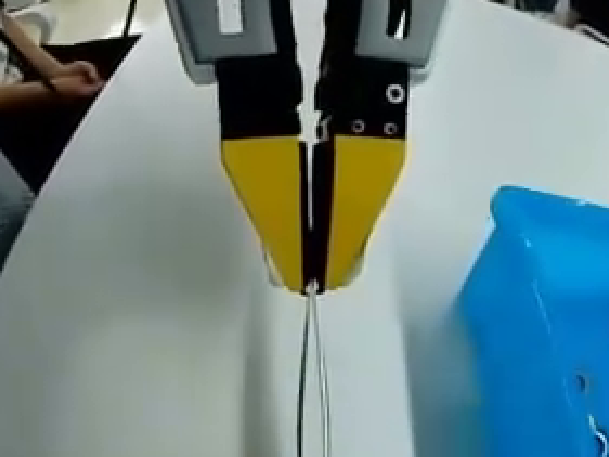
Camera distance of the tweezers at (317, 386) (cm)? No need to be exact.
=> Close to 15 cm.
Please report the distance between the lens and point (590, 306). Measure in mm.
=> Roughly 193 mm from the viewpoint.
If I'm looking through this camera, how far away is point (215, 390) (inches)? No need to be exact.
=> Estimated at 6 in.
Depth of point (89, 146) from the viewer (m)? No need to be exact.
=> Close to 0.23 m.
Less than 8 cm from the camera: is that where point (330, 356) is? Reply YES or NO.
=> NO
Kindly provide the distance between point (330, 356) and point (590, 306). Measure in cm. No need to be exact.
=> Straight line: 14 cm.
